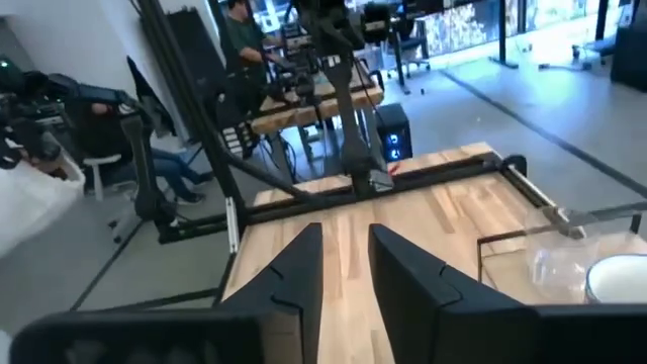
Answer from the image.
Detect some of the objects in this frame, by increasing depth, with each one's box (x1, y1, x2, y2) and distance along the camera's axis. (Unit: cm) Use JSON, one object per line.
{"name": "clear plastic container", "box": [525, 207, 599, 303], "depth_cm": 42.6}
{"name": "wooden workbench", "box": [224, 144, 533, 364], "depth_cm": 77.4}
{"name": "wooden workbench", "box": [252, 63, 383, 134], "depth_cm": 188.0}
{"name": "black computer tower", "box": [375, 103, 412, 162], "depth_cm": 234.2}
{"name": "office chair", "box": [387, 17, 431, 78], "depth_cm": 468.6}

